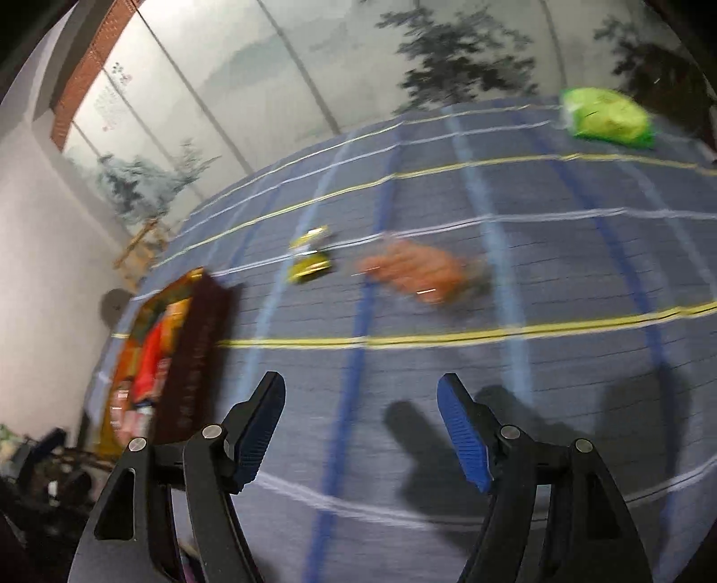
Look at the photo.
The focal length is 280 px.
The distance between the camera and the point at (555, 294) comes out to 15.2 centimeters.
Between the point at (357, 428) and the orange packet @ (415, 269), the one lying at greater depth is the orange packet @ (415, 269).
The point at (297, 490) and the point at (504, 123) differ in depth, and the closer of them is the point at (297, 490).
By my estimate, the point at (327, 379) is 18.9 centimeters from the camera.
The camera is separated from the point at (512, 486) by 5.0 centimeters.
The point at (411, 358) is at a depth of 17.3 centimeters.
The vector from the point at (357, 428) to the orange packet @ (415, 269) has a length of 11.2 centimeters.
